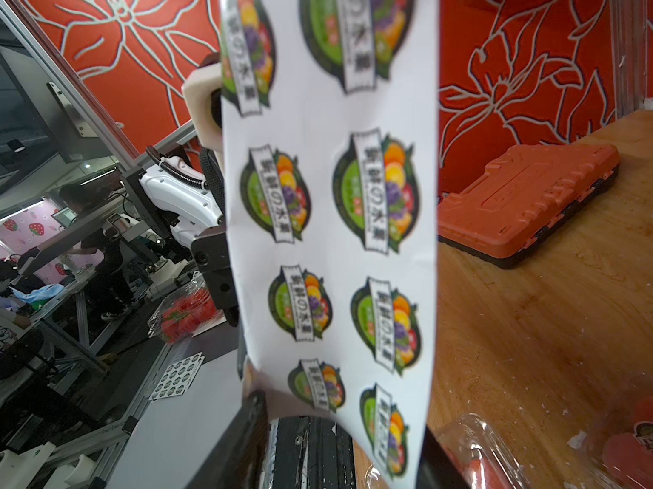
How far does the camera sit from the white paper sticker sheet at [325, 258] in centimeters?
Answer: The z-distance from the camera to the white paper sticker sheet at [325, 258] is 7.7 centimetres.
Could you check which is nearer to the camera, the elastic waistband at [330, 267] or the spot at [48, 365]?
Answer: I can't tell, because I don't see any elastic waistband.
How far away does the spot at [165, 15] sit from the point where this was shot in centimeters?
Answer: From the lens, the spot at [165, 15] is about 55.0 centimetres away.
depth of the spot at [559, 345]
Report lengths in centimeters.
Answer: The depth at the spot at [559, 345] is 33.7 centimetres.
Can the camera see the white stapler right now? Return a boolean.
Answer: False
